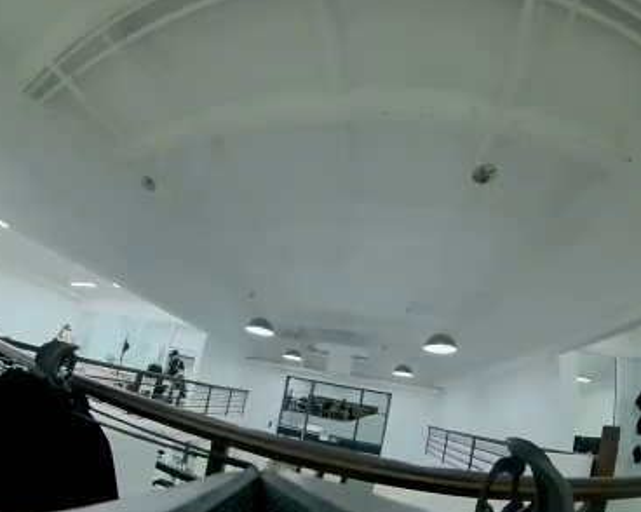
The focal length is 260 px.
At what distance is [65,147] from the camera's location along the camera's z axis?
6.644ft

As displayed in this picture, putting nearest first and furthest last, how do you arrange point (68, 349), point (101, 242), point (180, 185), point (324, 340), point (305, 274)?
point (68, 349), point (101, 242), point (180, 185), point (305, 274), point (324, 340)

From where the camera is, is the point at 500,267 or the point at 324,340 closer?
the point at 500,267

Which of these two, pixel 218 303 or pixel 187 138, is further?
pixel 218 303

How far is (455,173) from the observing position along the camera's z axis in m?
2.70

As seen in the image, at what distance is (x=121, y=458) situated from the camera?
1.018 feet

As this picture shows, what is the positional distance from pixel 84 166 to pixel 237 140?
168.5cm

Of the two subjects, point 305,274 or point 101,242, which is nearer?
point 101,242

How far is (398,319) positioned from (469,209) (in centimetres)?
273.3

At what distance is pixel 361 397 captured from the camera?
626.5 centimetres

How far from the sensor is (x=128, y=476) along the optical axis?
0.31 meters

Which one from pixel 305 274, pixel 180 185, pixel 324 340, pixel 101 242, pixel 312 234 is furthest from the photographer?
pixel 324 340

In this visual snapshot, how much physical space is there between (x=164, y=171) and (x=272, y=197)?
1330 millimetres

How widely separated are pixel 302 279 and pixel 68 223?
3.47m

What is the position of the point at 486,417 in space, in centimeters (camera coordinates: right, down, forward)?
(306.0, 252.4, 377.6)

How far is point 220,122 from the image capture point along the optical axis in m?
2.49

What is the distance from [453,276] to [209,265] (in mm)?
3867

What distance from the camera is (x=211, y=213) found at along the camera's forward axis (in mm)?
3457

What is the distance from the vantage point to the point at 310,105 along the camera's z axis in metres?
2.37

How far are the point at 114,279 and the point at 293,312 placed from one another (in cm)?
358.2

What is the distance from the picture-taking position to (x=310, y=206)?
11.025 feet

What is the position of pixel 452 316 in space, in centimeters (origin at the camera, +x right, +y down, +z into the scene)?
(242.7, 97.1, 465.0)

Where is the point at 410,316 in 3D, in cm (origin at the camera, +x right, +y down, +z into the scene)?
(171.4, 105.8, 489.6)
